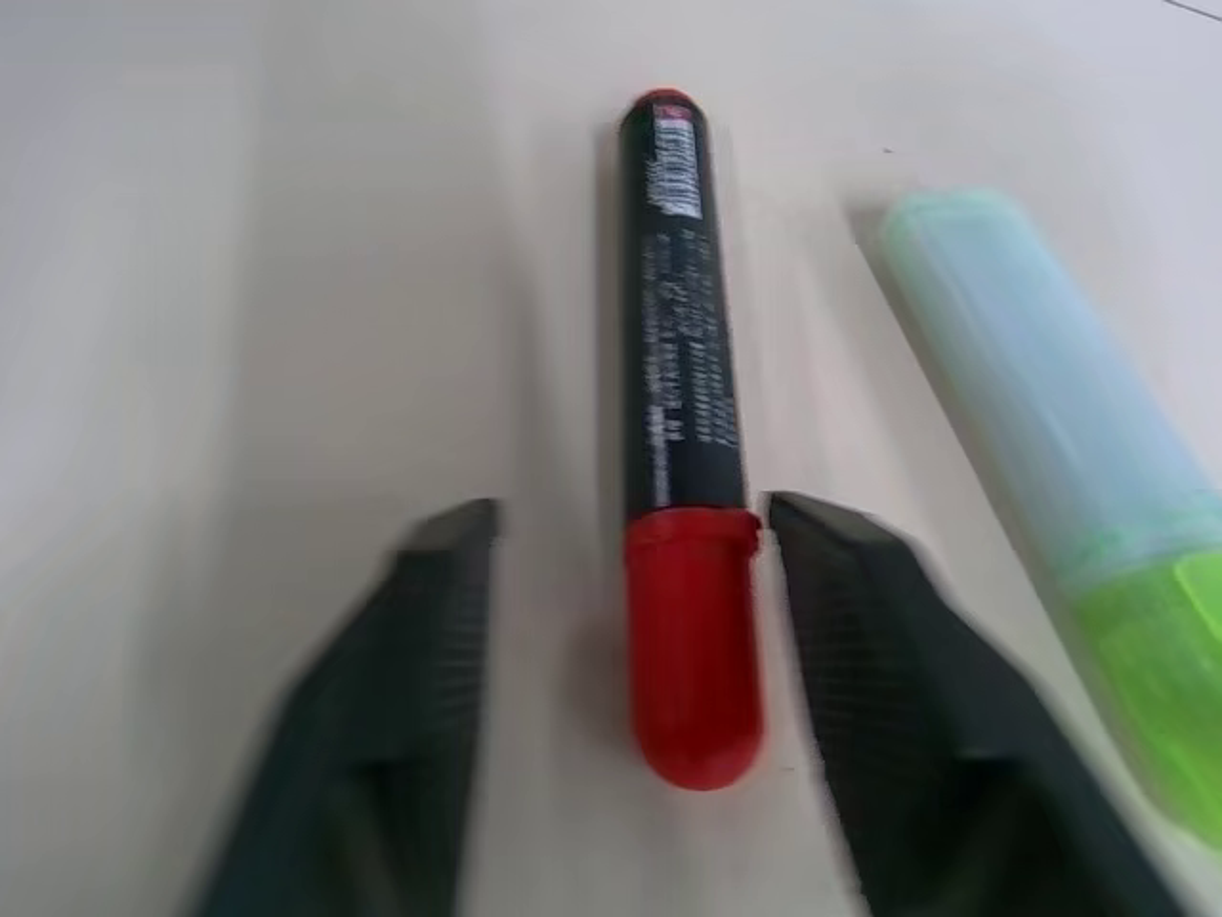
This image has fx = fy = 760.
If the image were rotated 180 degrees in its own plane, which side of the pale green marker near [1117, 507] would the red marker near [690, 539] be on, right or left?
right
If this shot were printed on clear film and looked at from the front, would the pale green marker near [1117, 507] appear on the left or right of the red marker near [690, 539]?
right
